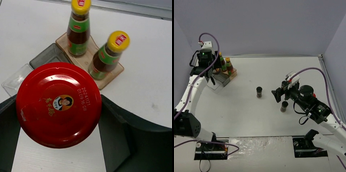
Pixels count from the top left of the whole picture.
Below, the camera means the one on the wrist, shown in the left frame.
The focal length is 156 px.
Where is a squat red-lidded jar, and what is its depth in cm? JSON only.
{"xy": [59, 104], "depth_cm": 11.4}
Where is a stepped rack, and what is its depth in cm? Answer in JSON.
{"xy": [18, 80], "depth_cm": 39.9}
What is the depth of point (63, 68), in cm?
11.8
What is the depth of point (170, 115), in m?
0.391
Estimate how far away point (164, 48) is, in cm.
43.2
